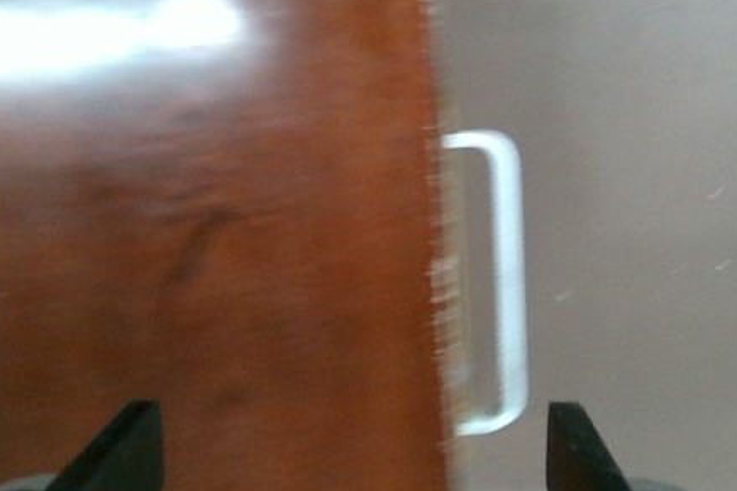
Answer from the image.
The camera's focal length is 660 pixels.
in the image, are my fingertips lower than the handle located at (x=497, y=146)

yes

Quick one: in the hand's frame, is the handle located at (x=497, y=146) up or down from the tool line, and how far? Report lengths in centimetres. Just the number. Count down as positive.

-6.5

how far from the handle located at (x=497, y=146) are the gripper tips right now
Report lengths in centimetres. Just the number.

34.8

